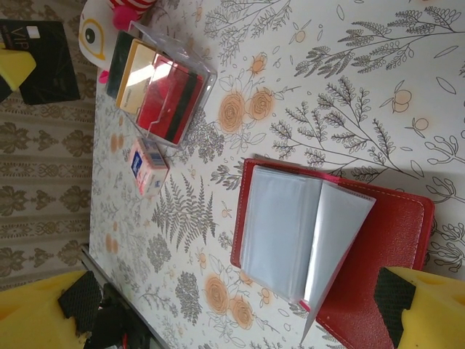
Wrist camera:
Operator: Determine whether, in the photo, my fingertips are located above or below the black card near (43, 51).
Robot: Below.
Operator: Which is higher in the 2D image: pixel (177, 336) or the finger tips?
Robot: The finger tips.
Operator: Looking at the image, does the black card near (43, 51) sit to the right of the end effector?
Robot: No.
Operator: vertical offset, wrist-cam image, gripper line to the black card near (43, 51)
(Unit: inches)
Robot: Up by 2.5 in.
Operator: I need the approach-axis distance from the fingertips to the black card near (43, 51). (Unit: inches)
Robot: Roughly 9.9 in.
